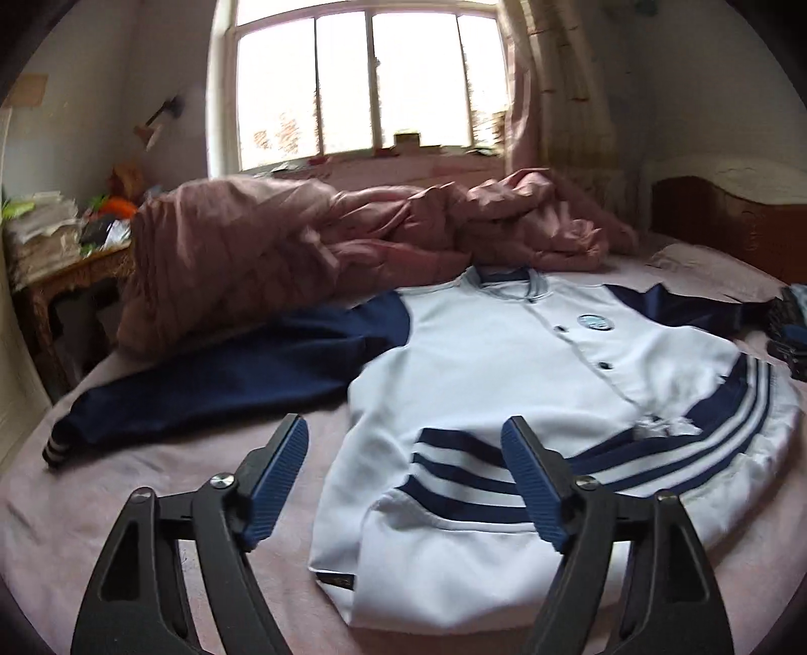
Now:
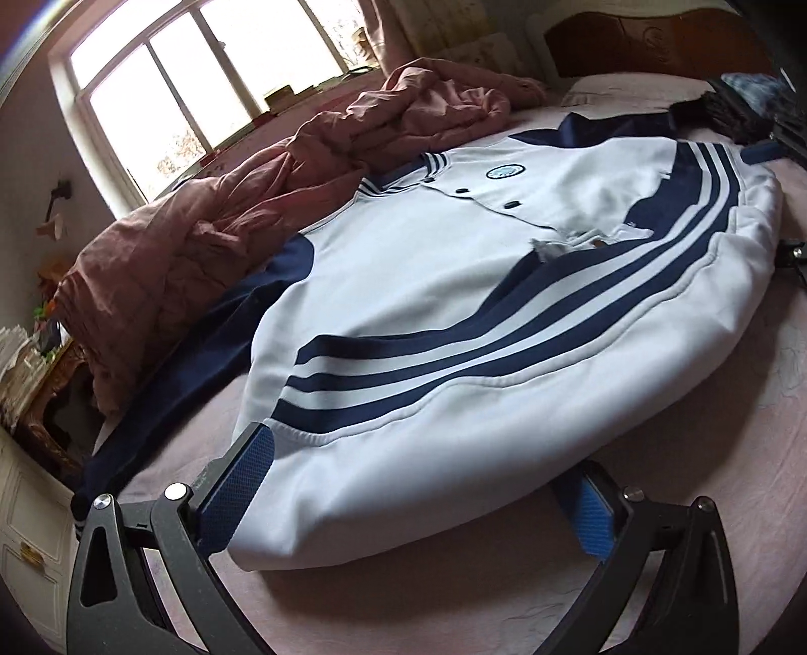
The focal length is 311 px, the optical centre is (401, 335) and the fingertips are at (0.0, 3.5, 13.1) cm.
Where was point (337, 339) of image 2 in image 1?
[475, 440]
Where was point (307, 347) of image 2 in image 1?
[440, 433]
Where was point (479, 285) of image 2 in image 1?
[579, 434]
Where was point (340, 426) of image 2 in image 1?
[468, 519]
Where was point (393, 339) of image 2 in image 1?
[520, 457]
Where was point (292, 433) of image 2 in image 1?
[420, 512]
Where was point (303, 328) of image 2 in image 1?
[406, 399]
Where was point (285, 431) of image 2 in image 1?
[415, 509]
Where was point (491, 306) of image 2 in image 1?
[587, 457]
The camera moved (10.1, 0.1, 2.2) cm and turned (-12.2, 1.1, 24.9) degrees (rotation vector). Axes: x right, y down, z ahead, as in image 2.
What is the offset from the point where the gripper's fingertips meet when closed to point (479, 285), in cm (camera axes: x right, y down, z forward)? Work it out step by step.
In image 1: (579, 434)
Lens distortion: too large to triangulate
Depth by eye ≈ 20.0 cm
Right of the camera ≈ 5.2 cm
Down from the camera ≈ -3.3 cm
Offset = (right, down, depth) - fingertips = (5.2, -3.3, 20.0) - (0.0, 3.5, 13.1) = (5.2, -6.8, 6.9) cm
Between the fingers? no
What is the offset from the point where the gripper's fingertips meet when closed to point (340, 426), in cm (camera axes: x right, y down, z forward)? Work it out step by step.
In image 1: (468, 519)
Lens distortion: too large to triangulate
Depth by eye ≈ 14.2 cm
Right of the camera ≈ -2.9 cm
Down from the camera ≈ 4.3 cm
Offset = (right, down, depth) - fingertips = (-2.9, 4.3, 14.2) - (0.0, 3.5, 13.1) = (-2.9, 0.8, 1.1) cm
Between the fingers? maybe
